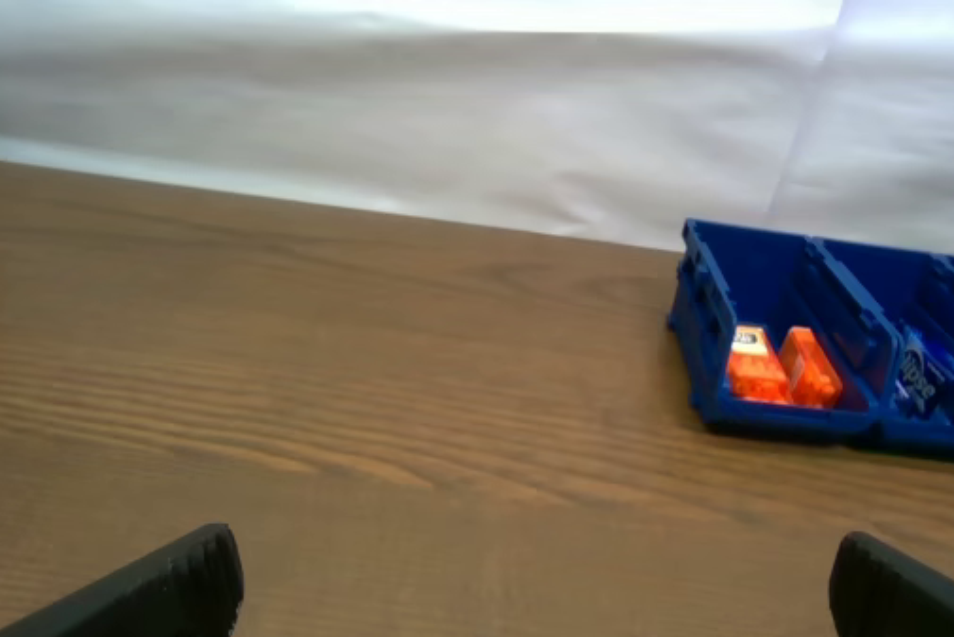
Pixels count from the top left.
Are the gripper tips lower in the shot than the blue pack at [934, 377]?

Yep.

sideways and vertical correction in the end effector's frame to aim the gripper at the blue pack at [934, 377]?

The gripper should go 256mm to the right and 129mm down.

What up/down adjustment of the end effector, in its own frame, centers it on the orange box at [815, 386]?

Move 115mm down.

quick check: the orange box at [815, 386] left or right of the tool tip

Going by the photo, right.

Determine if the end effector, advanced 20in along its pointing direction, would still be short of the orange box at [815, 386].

Nope.

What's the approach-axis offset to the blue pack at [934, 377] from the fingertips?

300mm along the approach axis.

